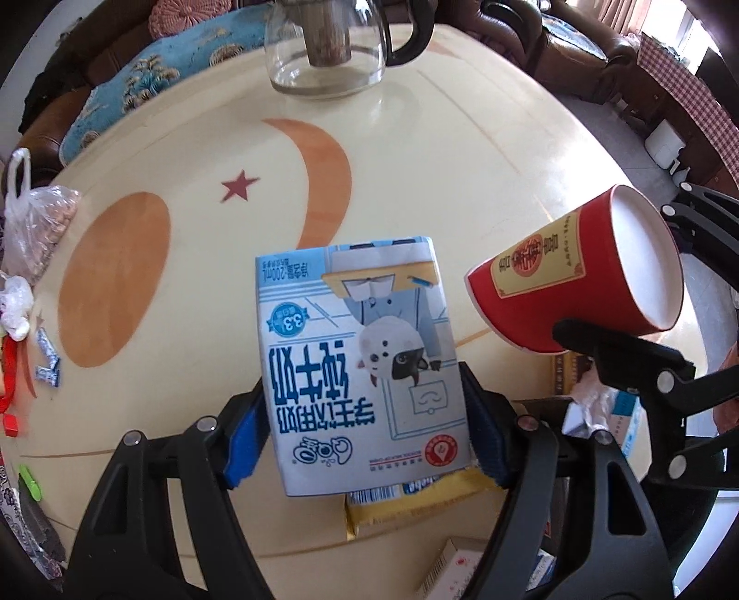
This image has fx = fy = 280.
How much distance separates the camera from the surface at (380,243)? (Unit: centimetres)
9.5cm or so.

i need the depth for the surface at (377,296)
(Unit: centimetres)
It's roughly 9.1cm from the lens.

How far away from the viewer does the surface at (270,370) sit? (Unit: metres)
Maybe 0.082m.

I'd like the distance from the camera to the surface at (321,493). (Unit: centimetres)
It's roughly 7.3cm from the lens.

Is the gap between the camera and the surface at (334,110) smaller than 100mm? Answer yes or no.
No.

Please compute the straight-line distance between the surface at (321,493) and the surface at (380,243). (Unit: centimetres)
The distance is about 8.5cm.

